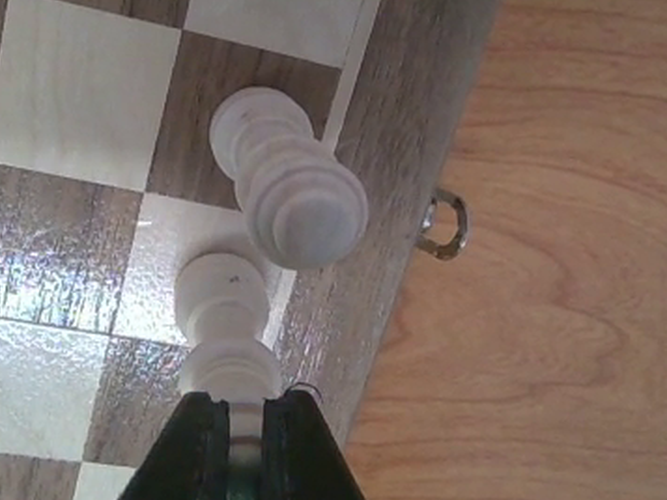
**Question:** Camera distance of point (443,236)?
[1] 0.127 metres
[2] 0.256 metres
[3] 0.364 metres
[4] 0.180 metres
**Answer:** [4] 0.180 metres

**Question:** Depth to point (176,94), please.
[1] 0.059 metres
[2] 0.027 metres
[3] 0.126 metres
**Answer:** [3] 0.126 metres

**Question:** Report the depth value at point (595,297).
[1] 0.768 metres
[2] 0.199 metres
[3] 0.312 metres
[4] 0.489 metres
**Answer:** [2] 0.199 metres

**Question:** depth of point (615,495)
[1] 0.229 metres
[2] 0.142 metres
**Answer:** [1] 0.229 metres

